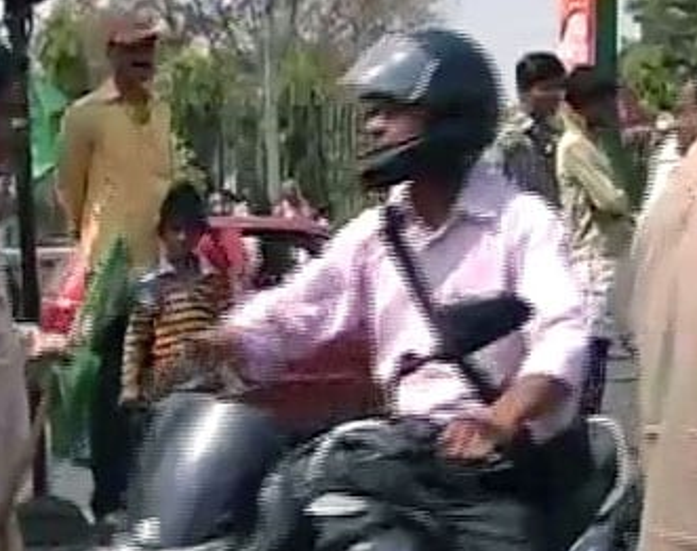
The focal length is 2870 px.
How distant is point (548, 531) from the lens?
4439 millimetres

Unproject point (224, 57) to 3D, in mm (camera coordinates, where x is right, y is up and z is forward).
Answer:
(-1492, 2616, 34468)

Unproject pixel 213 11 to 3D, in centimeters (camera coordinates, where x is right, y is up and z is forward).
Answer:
(-173, 338, 3679)

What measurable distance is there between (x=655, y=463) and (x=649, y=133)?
12692 mm

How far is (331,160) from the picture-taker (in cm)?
1904

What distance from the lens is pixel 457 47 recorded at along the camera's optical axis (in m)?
4.63

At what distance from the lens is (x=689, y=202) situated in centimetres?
223

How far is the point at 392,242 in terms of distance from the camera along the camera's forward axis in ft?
15.4

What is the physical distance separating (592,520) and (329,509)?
0.61 m

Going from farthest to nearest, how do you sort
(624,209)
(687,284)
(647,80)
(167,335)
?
(647,80)
(624,209)
(167,335)
(687,284)

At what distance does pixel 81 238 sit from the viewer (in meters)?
9.31

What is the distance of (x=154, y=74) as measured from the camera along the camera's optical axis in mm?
9260

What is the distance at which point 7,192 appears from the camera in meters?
10.4

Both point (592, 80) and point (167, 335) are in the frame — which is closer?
point (167, 335)

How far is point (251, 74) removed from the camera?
28.7 metres

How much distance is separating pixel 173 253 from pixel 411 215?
4.28 metres

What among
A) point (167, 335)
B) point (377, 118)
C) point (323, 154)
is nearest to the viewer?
point (377, 118)

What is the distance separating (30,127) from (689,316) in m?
8.28

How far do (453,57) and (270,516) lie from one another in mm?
977

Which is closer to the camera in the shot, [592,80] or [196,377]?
[196,377]

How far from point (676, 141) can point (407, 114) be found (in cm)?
585

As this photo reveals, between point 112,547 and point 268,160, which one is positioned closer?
point 112,547

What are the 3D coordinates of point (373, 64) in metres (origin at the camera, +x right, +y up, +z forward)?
(0.04, 0.34, 4.68)
